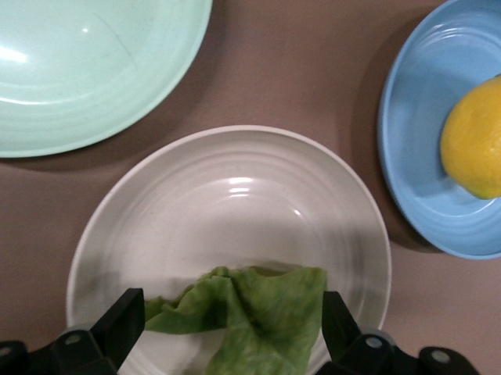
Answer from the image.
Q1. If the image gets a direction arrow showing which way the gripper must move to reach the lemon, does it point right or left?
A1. right

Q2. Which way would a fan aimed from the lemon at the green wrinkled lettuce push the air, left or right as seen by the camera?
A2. left

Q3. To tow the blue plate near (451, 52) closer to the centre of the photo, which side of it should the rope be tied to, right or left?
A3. left

